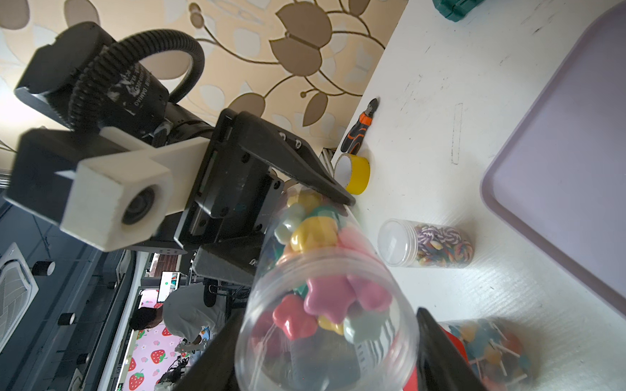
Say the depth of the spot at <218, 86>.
62.2 cm
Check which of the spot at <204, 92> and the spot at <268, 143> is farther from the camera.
the spot at <204, 92>
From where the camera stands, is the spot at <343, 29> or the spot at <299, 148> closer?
the spot at <299, 148>
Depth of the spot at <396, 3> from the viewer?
55.6 cm
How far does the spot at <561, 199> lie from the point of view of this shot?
23.3 cm
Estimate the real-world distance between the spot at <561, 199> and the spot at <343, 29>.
54.6 cm
